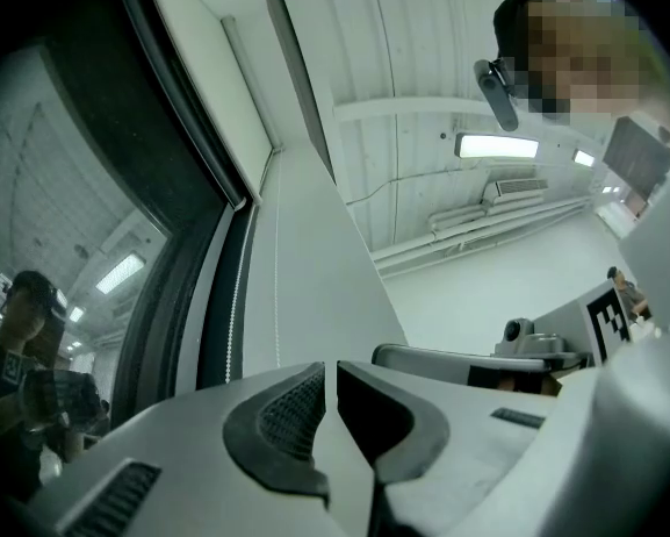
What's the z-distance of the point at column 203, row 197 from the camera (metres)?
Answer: 0.307 m
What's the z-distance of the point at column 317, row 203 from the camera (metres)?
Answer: 0.438 m
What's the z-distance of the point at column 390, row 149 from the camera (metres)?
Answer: 1.415 m
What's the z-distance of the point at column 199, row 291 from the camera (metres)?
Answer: 0.229 m
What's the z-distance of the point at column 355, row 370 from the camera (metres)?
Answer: 0.089 m
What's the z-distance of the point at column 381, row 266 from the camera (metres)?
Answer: 1.967 m
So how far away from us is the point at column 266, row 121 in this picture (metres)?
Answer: 0.744 m
